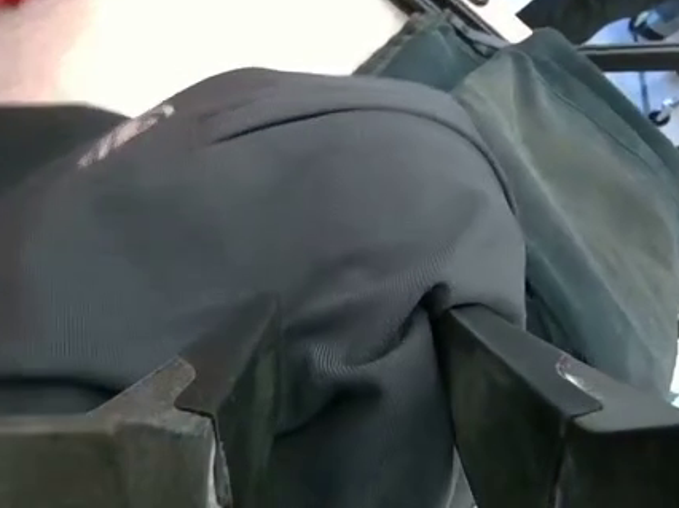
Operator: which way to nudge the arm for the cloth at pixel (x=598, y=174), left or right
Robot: right
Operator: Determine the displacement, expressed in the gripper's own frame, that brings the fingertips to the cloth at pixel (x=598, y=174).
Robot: 20.7 cm to the right, 3.9 cm down and 28.0 cm forward
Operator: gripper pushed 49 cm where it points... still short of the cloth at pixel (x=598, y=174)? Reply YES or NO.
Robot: NO
